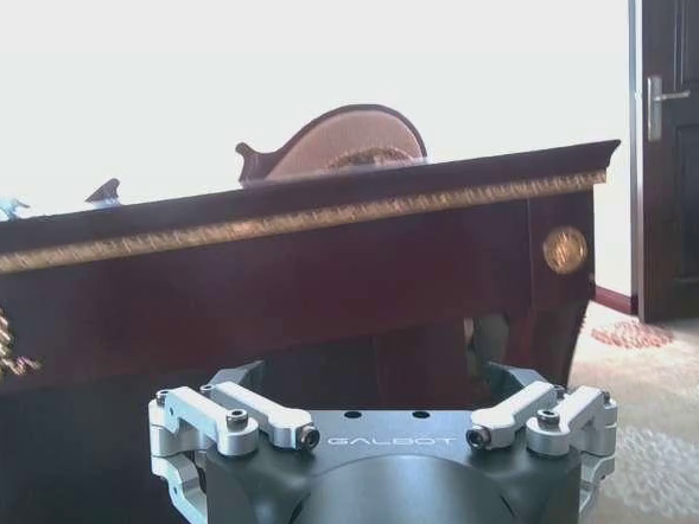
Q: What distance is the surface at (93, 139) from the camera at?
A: Around 2.430 m
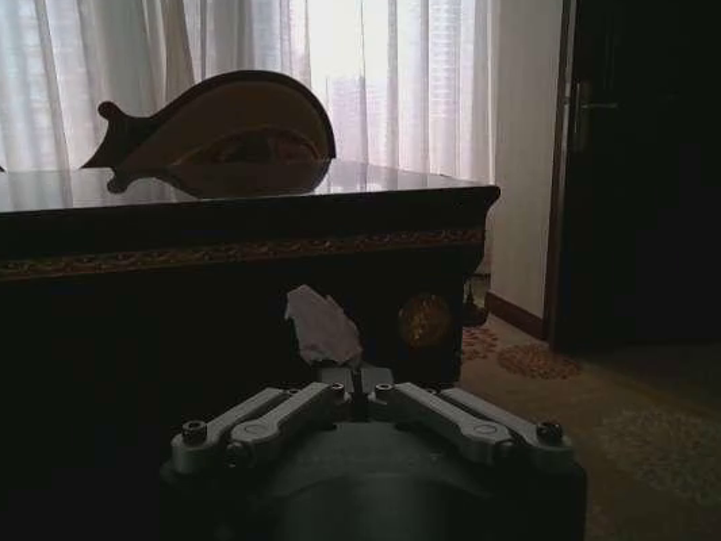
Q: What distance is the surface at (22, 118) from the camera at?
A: Around 2.074 m
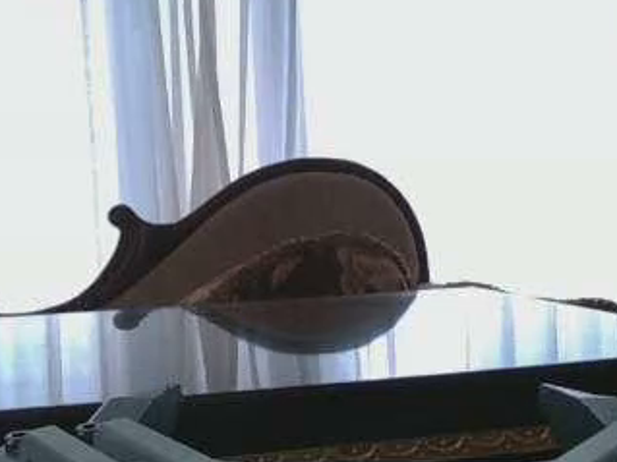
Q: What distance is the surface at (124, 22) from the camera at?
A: Around 2.543 m
